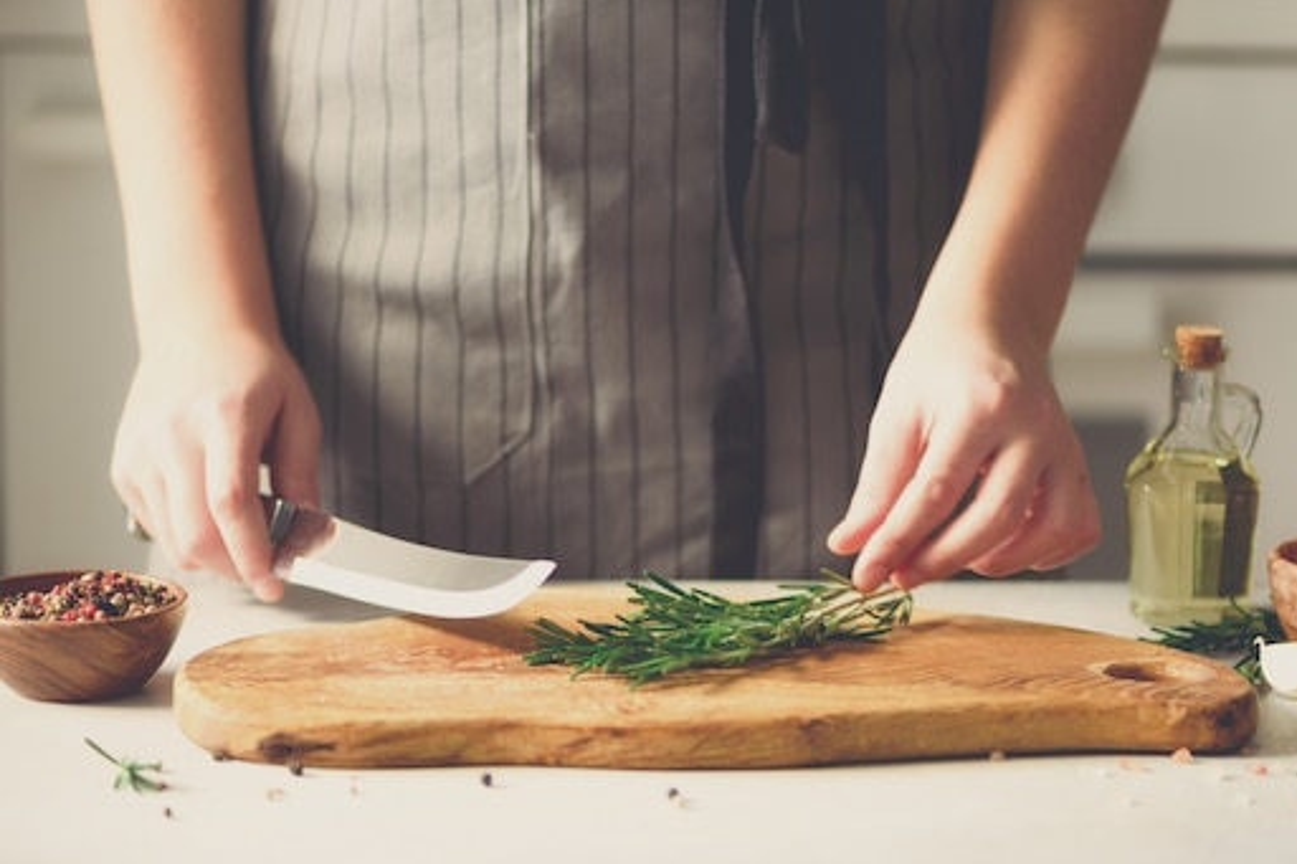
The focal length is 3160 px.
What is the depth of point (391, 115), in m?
1.657
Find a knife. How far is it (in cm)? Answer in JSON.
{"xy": [393, 566], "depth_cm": 141.5}
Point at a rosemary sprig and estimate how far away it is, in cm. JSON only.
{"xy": [715, 627], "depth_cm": 137.0}
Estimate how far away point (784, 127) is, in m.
1.607
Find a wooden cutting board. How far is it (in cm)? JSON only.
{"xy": [700, 710], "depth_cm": 130.0}
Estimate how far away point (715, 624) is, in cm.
137.7
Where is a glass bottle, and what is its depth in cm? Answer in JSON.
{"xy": [1194, 492], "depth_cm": 147.3}
